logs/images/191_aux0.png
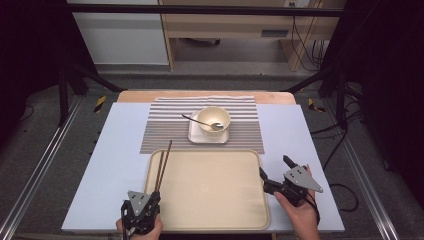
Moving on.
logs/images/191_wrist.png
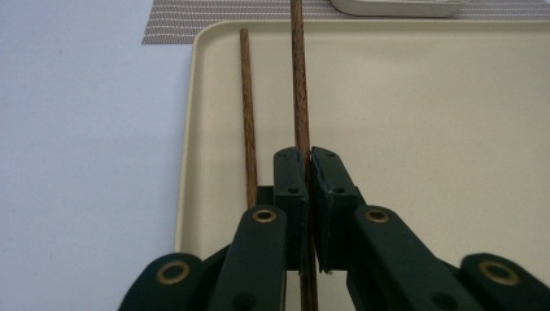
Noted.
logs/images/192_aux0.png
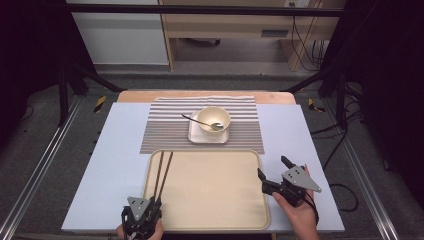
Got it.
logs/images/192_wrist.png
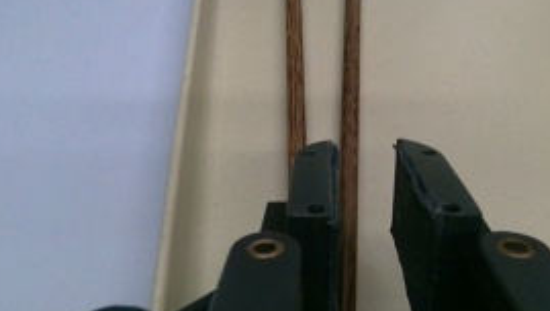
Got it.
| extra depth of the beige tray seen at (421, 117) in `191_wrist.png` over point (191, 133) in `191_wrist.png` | 36 millimetres |
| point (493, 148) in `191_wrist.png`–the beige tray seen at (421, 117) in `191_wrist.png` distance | 49 millimetres |
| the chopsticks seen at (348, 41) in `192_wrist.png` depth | 174 millimetres |
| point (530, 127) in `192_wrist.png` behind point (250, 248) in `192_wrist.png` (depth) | 81 millimetres |
